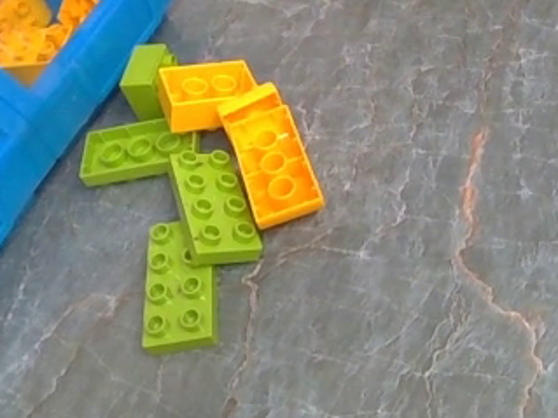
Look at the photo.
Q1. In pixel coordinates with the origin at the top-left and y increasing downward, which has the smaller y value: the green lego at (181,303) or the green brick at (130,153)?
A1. the green brick

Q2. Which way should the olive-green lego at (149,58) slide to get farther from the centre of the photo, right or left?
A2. left

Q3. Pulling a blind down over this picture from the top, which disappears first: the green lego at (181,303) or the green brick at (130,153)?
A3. the green brick

